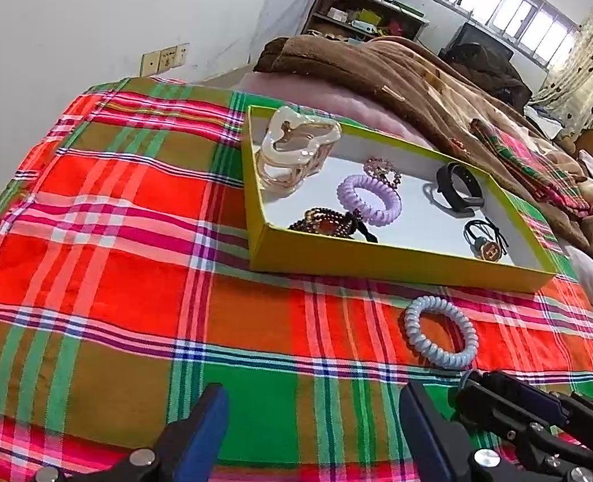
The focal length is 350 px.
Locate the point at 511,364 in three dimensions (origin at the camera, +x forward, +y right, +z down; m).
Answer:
(0.201, 0.154, 0.083)

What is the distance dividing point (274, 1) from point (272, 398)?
6.379 ft

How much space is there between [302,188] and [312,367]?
0.14 m

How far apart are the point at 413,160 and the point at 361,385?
250 millimetres

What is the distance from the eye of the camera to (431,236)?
271mm

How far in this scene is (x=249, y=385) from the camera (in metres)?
0.14

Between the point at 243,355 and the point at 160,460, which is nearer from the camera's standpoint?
the point at 160,460

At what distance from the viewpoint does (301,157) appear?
0.753 ft

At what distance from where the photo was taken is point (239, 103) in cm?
33.2

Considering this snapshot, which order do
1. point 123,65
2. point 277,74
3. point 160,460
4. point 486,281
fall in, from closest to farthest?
point 160,460 < point 486,281 < point 277,74 < point 123,65

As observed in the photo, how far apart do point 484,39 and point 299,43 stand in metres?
2.32

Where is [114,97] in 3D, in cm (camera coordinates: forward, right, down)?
(28.1, -17.2, -14.4)

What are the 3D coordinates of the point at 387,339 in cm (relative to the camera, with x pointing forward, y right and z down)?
(18.4, 5.1, 5.4)

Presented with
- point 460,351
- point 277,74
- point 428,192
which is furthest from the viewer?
point 277,74

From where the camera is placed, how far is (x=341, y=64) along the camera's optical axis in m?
0.51

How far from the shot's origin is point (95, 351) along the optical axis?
0.13m

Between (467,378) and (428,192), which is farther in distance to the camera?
(428,192)

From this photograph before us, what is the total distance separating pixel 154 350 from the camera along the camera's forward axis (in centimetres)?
13.9

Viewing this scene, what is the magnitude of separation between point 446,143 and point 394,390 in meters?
0.47

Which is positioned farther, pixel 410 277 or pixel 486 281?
pixel 486 281

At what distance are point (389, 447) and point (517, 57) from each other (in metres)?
2.88

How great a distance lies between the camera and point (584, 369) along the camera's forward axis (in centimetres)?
22.7

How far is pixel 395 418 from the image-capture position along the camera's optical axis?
5.95 inches
